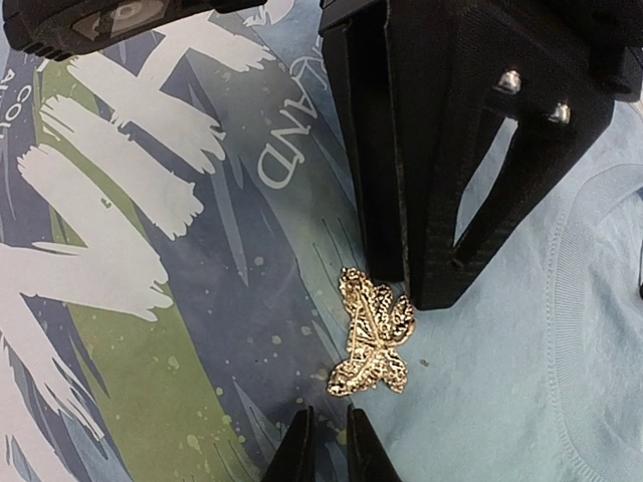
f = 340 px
Q1. Measured directly from the gripper's fingertips, is the fabric seen at column 179, row 233 at most 20 centimeters away?
a. No
b. Yes
A1. b

Q2. Is the brooch to the right of the tool center point of the end effector?
a. No
b. Yes
A2. b

Q3. So the gripper's too close to the brooch — which way should it move in the image, up or down?
a. up
b. down
A3. b

